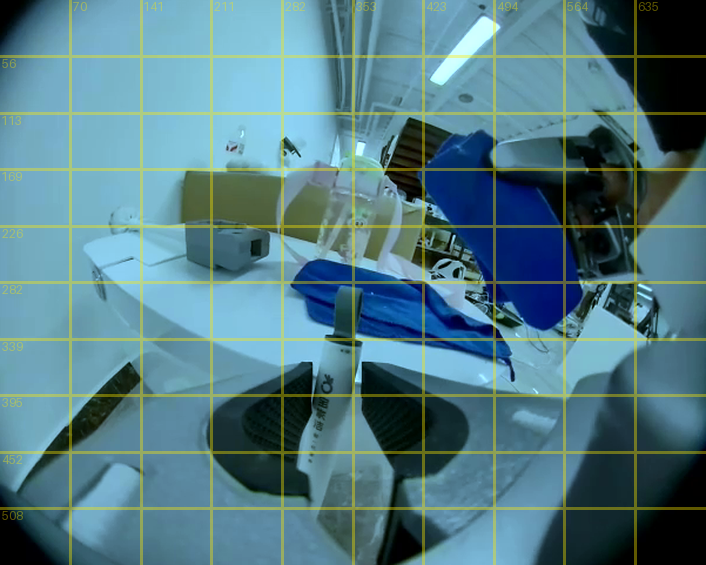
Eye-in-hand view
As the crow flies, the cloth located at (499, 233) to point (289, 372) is 16.3 cm.
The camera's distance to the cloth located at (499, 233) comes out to 10.8 cm.
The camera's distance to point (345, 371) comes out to 9.0 cm.
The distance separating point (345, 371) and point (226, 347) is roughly 8.1 cm.
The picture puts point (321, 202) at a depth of 47.0 cm.
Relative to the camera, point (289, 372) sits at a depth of 8.3 cm.
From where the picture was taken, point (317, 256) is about 28.0 cm away.
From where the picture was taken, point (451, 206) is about 11.3 cm away.
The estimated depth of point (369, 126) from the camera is 305.8 cm.
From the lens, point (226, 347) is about 9.9 cm away.
